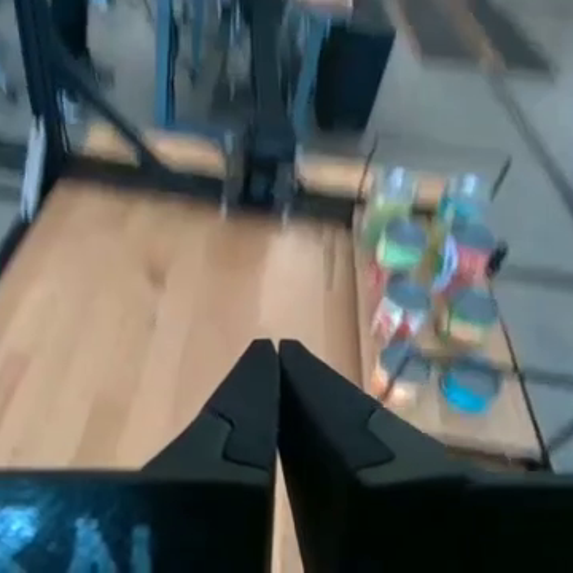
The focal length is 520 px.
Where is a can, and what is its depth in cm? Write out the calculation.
Pixel: (470, 381)
Endpoints: (460, 411), (478, 362)
Size in the image = sqrt((478 - 460)^2 + (411 - 362)^2) = 52 px
Real size: about 6.4 cm
Depth = focal length * real size / size in the image = 520 * 6.4 / 52 = 64.0 cm
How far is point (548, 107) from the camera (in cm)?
348.5
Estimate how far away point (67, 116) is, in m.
0.92
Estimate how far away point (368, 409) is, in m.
0.07
